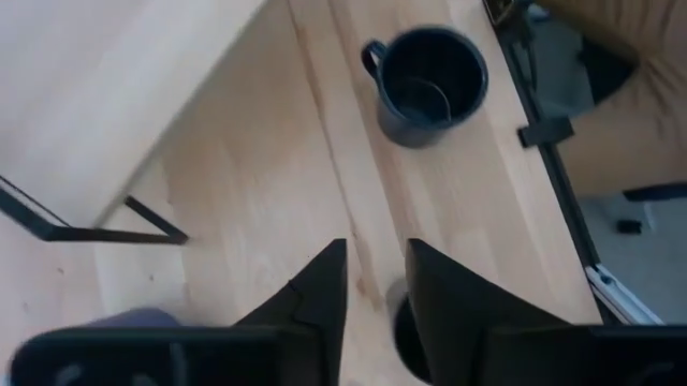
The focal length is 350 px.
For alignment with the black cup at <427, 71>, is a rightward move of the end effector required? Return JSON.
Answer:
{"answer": true}
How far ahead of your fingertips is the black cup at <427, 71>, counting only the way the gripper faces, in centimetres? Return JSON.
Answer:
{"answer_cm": 31.4}
